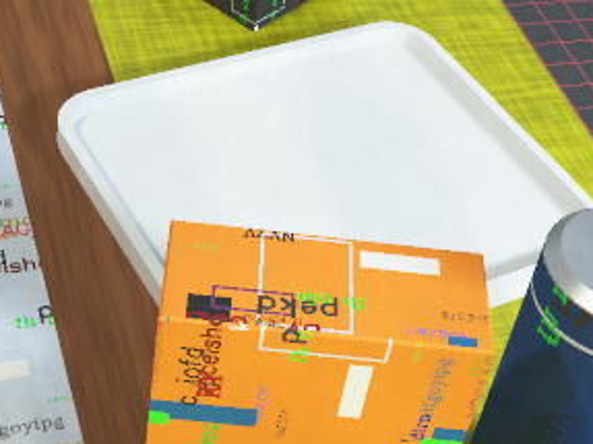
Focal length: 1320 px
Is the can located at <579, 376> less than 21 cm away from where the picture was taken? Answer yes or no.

No

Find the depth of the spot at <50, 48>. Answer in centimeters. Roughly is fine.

From the look of it, the spot at <50, 48> is 66 cm from the camera.

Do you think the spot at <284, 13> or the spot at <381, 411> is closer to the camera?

The spot at <284, 13> and the spot at <381, 411> differ in depth, and the closer of them is the spot at <381, 411>.

